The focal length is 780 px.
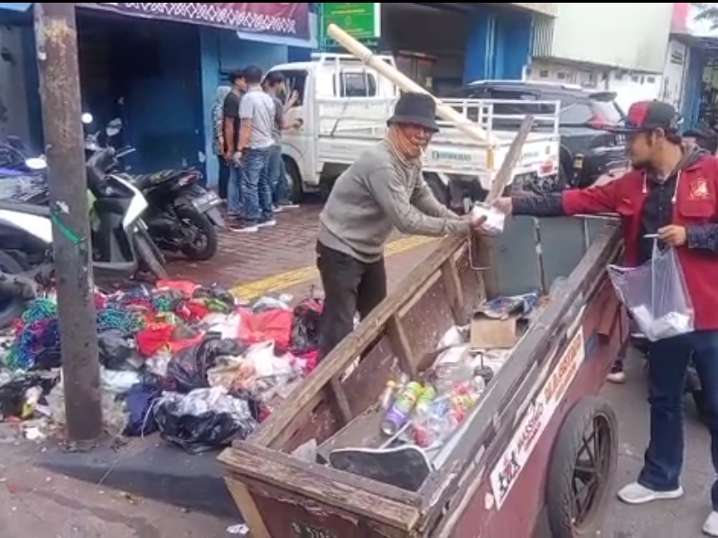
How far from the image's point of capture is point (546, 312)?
9.49 feet

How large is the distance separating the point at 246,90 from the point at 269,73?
147cm

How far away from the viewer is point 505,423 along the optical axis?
242 centimetres

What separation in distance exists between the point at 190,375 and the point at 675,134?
8.40 feet

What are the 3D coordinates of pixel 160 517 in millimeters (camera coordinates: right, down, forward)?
(-848, 1062, 3321)

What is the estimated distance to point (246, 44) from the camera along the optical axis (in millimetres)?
12029

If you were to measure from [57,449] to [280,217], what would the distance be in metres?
6.63

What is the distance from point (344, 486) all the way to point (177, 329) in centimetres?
266

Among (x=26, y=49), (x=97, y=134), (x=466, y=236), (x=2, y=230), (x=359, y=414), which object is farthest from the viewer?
(x=26, y=49)

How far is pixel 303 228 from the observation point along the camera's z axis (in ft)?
31.1

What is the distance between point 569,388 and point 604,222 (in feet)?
3.85

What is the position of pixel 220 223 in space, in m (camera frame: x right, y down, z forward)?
(-1.37, -0.45, 7.75)

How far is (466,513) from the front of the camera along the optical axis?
2.19m

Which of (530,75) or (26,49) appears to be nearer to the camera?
(26,49)

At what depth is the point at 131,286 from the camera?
621 cm

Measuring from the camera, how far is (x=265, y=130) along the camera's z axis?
8.95m

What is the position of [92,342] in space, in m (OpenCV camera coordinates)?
(-1.24, 0.34, 3.61)

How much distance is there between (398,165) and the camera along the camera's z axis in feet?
11.9

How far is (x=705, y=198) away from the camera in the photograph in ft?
9.73

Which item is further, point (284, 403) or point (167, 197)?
point (167, 197)

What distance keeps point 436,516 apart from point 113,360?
2633 millimetres

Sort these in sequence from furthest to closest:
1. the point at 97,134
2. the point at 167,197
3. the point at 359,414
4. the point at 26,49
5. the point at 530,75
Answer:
the point at 530,75
the point at 26,49
the point at 97,134
the point at 167,197
the point at 359,414
